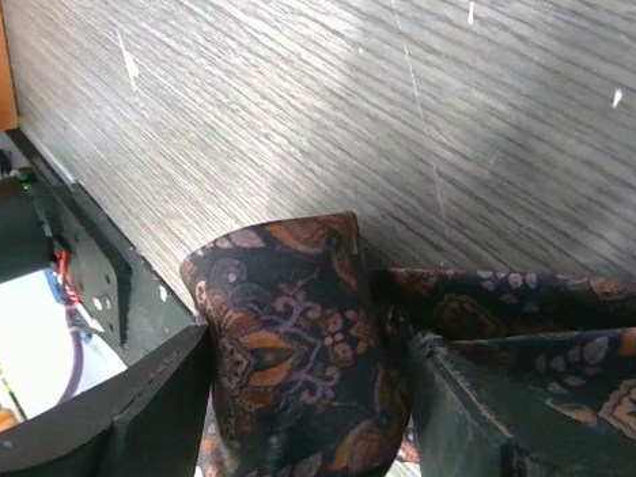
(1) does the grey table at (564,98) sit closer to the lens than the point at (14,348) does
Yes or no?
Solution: yes
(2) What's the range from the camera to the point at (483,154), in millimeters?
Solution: Its depth is about 130 mm.
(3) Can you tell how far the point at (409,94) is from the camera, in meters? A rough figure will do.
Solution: About 0.14 m.
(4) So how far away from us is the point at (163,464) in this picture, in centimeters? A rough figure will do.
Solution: Around 10 cm.
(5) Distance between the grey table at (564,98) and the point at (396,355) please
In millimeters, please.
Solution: 70 mm
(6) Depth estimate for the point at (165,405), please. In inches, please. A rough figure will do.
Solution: About 4 in.
